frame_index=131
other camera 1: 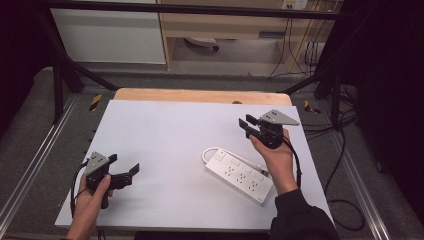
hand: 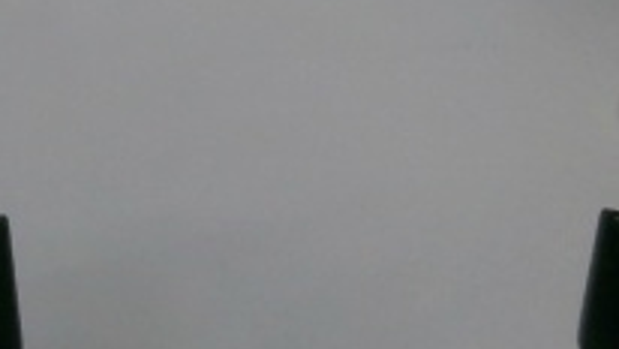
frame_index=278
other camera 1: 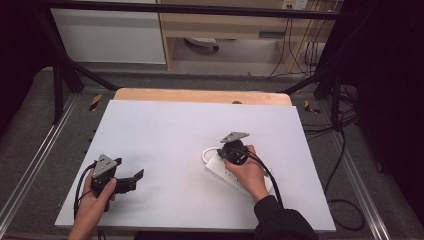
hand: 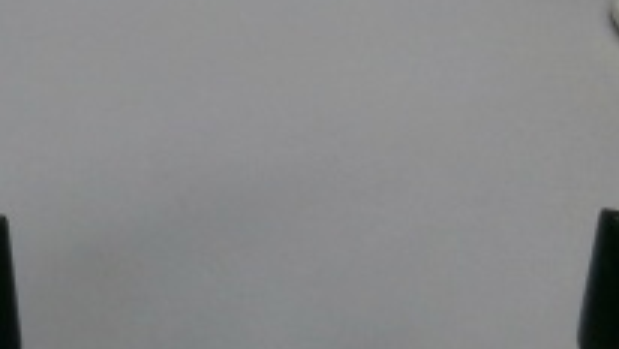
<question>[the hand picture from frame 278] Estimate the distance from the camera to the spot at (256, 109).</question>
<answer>Somewhere near 9.0 inches.</answer>
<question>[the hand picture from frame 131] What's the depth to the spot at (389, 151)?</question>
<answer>It's about 10.4 inches away.</answer>
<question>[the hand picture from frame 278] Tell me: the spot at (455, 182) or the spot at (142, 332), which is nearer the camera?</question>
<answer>The spot at (142, 332), it seems.</answer>
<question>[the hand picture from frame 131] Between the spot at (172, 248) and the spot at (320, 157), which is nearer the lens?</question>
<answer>the spot at (172, 248)</answer>
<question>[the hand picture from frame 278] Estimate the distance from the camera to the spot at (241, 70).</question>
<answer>Roughly 9.6 inches.</answer>
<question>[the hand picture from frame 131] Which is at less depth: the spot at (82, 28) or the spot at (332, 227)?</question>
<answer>The spot at (332, 227) is closer.</answer>
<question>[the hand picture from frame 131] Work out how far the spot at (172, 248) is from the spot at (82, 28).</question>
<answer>~5.6 inches</answer>
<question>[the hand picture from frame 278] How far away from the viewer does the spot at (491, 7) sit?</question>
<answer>I'd estimate 11.7 inches.</answer>
